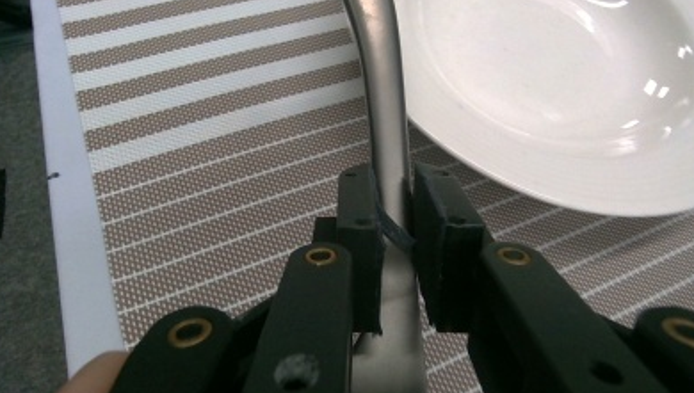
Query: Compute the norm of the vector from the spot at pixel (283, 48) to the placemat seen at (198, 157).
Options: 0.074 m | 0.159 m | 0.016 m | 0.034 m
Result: 0.074 m
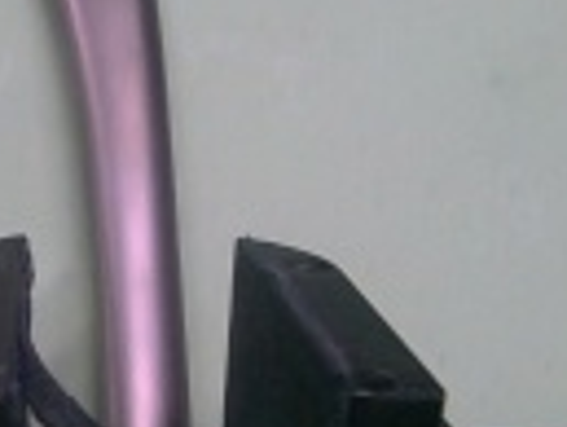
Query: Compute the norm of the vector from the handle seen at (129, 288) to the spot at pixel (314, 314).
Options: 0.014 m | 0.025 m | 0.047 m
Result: 0.047 m
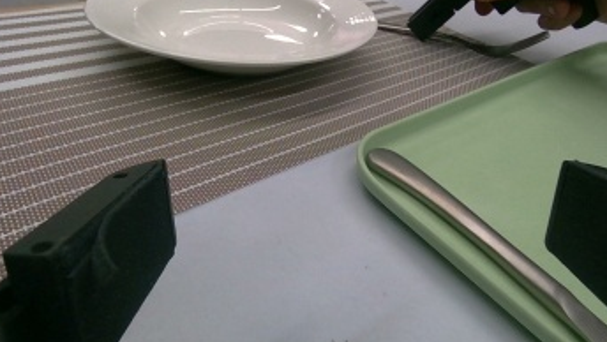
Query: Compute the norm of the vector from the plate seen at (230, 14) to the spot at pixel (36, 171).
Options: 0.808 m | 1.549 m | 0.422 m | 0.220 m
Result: 0.220 m
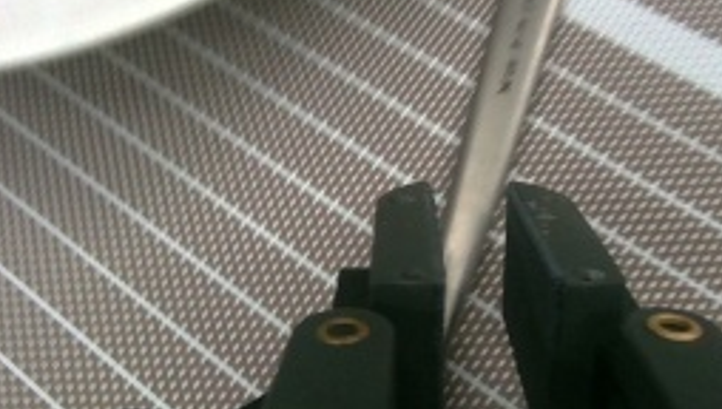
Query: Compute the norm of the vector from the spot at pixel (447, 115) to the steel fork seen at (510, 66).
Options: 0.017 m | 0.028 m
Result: 0.017 m
